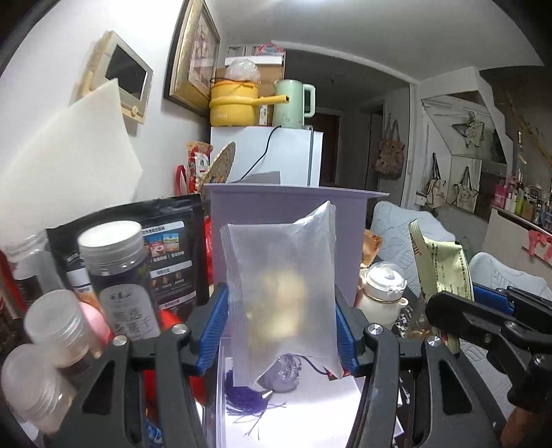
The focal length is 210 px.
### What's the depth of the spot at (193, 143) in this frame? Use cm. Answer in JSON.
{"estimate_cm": 63.8}

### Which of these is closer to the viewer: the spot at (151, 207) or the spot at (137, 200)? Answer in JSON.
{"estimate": "spot at (151, 207)"}

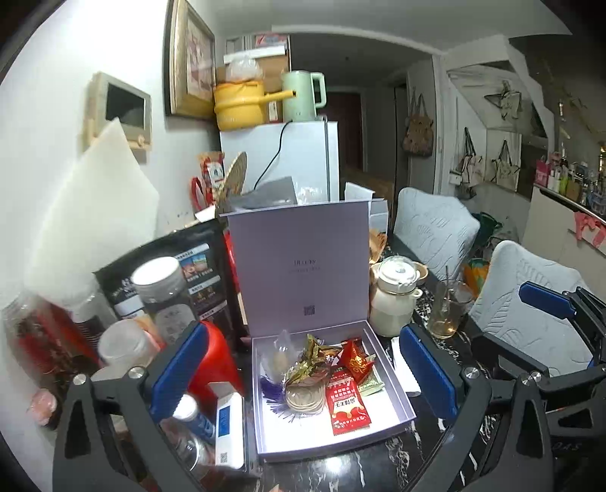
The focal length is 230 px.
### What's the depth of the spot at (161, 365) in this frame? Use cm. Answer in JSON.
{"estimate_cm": 7.4}

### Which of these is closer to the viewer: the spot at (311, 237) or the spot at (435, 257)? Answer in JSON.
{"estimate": "spot at (311, 237)"}

